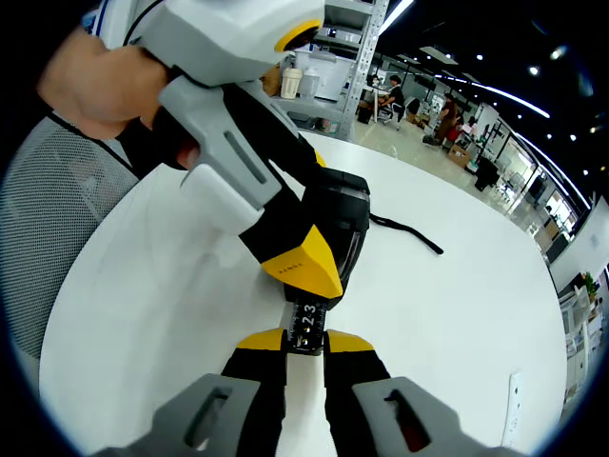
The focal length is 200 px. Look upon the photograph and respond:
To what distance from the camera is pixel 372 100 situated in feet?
9.993

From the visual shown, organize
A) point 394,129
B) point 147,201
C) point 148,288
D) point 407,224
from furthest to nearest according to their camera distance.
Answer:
point 394,129, point 407,224, point 147,201, point 148,288

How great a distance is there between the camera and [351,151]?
14.42 inches

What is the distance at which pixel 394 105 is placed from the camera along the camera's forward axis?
3.077m

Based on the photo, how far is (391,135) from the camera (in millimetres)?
3092

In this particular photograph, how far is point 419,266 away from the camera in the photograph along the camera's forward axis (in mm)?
202

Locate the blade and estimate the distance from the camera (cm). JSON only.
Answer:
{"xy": [306, 319], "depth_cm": 12.1}

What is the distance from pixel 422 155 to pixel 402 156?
0.751m

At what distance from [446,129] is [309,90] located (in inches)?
176.24

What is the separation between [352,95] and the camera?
0.667 m

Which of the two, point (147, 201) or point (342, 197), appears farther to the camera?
point (147, 201)

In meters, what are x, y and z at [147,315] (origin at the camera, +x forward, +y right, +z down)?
(0.114, -0.129, 0.065)

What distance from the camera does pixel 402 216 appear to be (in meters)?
0.256

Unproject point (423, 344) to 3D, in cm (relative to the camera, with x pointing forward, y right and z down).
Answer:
(14.1, 10.5, 9.9)

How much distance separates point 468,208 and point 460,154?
14.168ft

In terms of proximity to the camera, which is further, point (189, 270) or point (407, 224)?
point (407, 224)

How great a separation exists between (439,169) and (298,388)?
11.207 ft

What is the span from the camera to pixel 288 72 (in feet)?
2.259
